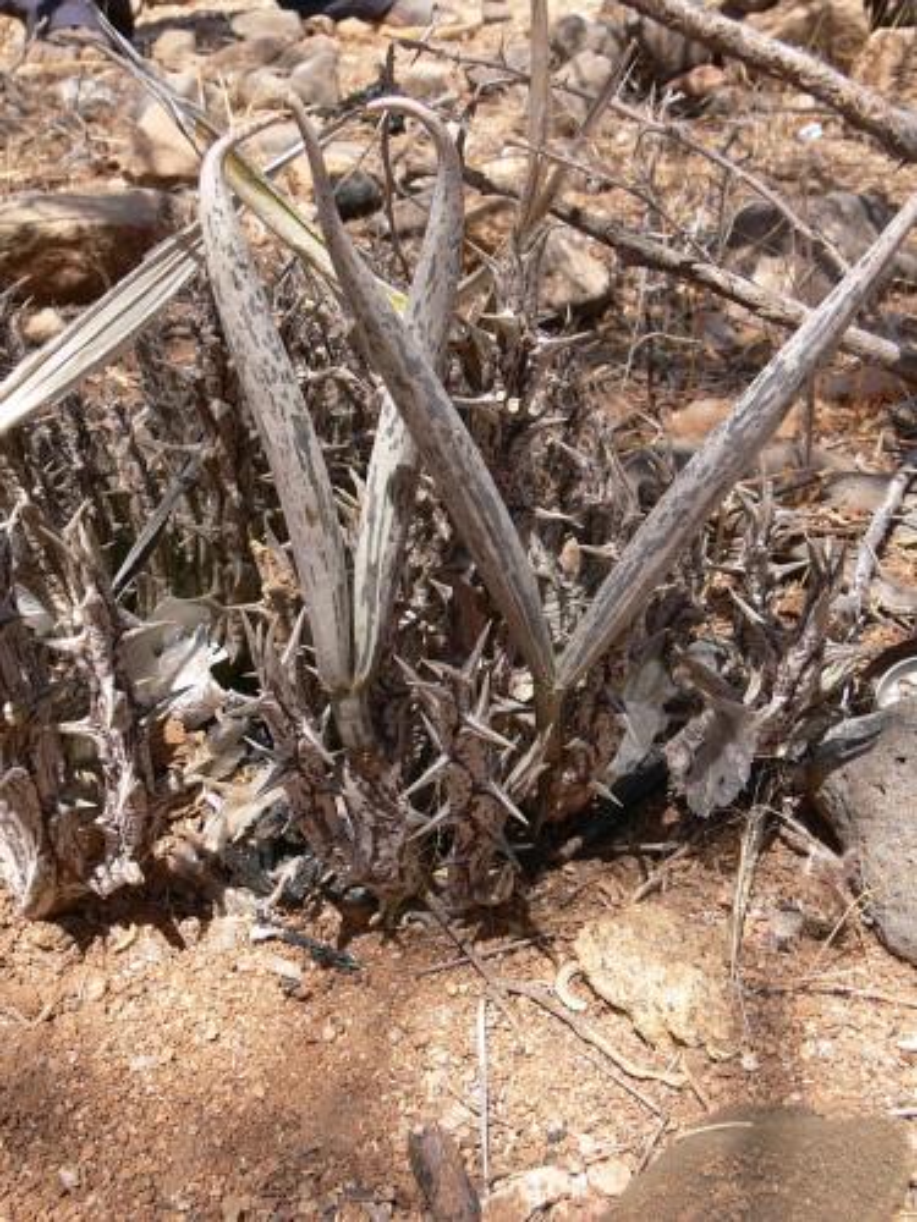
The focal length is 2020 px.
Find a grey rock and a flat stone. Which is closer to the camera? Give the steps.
Grey rock: pixel (573, 272), depth: about 76.9 cm
Flat stone: pixel (663, 976), depth: about 43.3 cm
Comparison: 43.3 < 76.9
Answer: flat stone
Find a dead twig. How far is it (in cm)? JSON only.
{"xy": [482, 1093], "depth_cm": 42.3}
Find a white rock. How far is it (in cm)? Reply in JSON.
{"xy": [160, 150], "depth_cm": 94.1}
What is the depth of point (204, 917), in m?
0.466
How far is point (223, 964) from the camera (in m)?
0.454
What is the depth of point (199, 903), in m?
0.469
